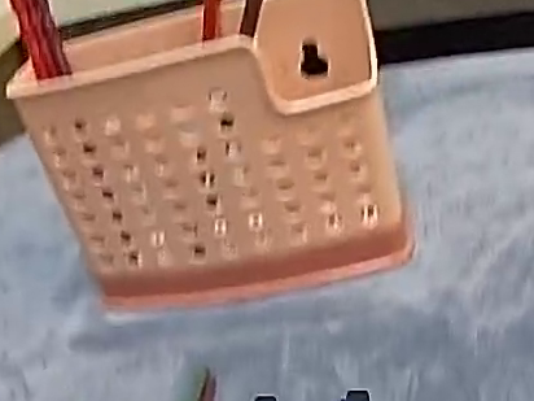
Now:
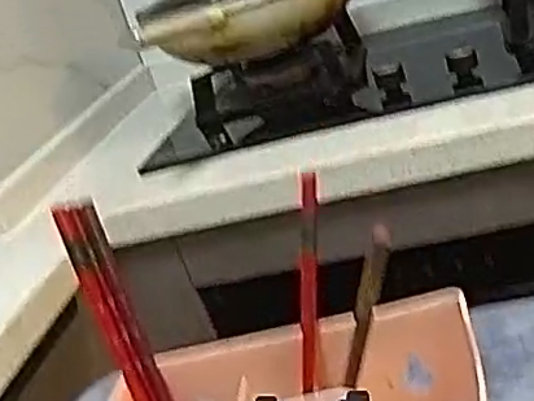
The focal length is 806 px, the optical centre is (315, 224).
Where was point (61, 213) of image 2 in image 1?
out of view
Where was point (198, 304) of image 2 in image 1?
hidden
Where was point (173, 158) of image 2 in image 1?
out of view
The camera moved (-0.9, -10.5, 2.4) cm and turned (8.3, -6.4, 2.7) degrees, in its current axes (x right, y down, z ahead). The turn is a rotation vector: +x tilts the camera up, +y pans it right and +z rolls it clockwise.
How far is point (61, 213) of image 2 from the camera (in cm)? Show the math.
Match in image 1: out of view, so can't triangulate
Estimated depth ≈ 41.6 cm
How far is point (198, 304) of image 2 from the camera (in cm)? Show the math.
Match in image 1: hidden, so can't triangulate
Estimated depth ≈ 97.8 cm
